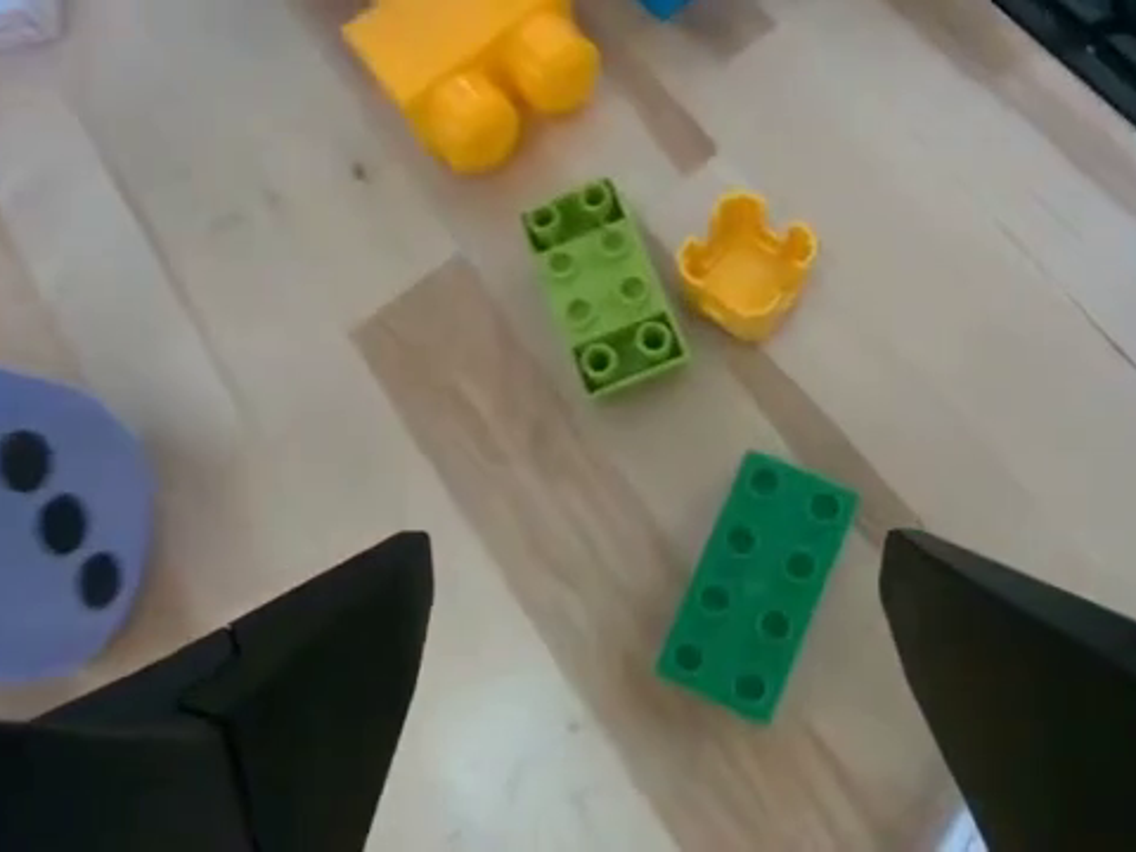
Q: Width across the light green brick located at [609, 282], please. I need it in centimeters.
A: 3.2 centimeters
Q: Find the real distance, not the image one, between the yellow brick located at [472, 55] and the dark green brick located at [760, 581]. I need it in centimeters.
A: 17.7 centimeters
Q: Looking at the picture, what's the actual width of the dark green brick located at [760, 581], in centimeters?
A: 3.1 centimeters
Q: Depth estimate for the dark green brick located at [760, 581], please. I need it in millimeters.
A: 194 millimeters
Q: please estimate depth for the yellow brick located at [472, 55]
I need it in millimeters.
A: 234 millimeters
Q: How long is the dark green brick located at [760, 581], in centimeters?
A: 6.2 centimeters
